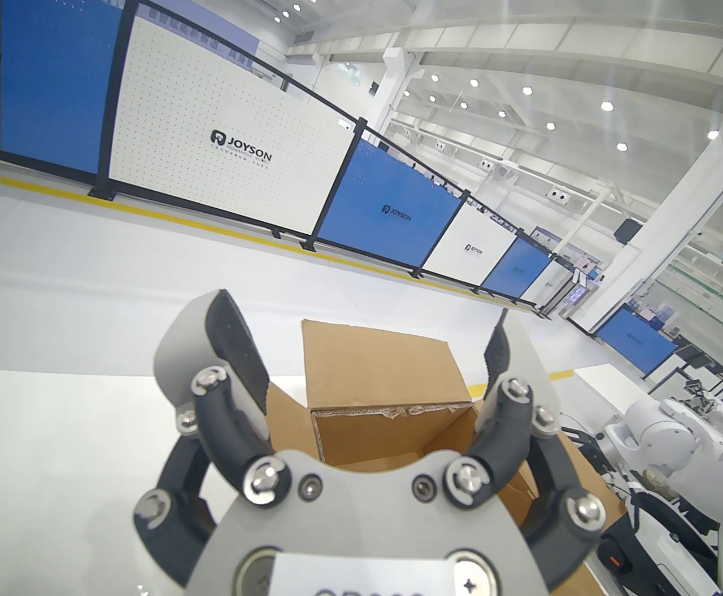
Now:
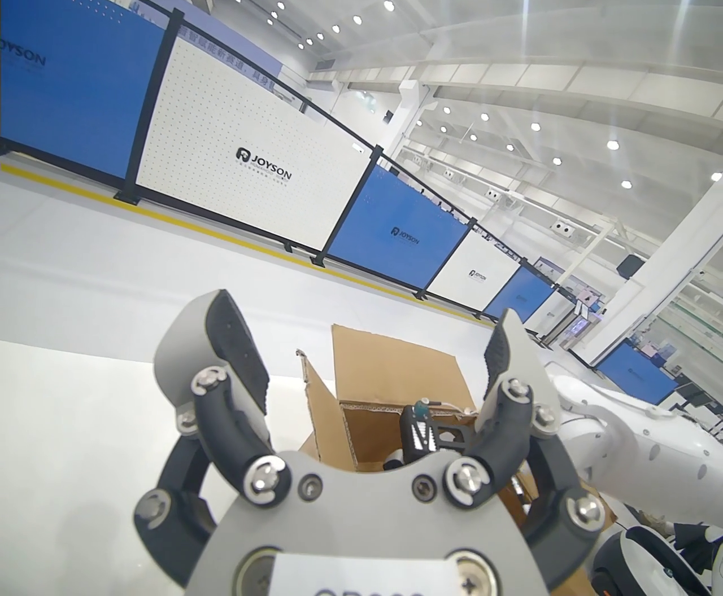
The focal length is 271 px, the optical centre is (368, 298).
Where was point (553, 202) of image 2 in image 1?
[548, 169]
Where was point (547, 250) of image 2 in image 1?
[543, 219]
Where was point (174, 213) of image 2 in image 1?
[152, 206]
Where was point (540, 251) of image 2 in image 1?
[537, 220]
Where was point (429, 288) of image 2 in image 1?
[425, 265]
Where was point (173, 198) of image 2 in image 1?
[149, 190]
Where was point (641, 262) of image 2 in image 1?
[639, 226]
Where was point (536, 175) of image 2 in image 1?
[530, 142]
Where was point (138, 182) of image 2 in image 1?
[111, 176]
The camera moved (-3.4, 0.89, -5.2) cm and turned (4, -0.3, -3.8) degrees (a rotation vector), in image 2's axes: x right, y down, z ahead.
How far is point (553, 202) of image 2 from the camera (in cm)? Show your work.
In image 1: (548, 169)
Lens distortion: small
With the camera's turn undone = (548, 169) rotated by (-4, 0.3, 3.8) degrees = (552, 203)
Disparity in x = 552 - 553 = -1 px, too small to triangulate
Estimated depth ≈ 784.1 cm
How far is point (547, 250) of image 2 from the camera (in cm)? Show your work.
In image 1: (543, 219)
Lens distortion: small
With the camera's turn undone = (543, 219) rotated by (-4, 0.3, 3.8) degrees = (546, 250)
Disparity in x = 546 - 547 = -1 px, too small to triangulate
Estimated depth ≈ 758.9 cm
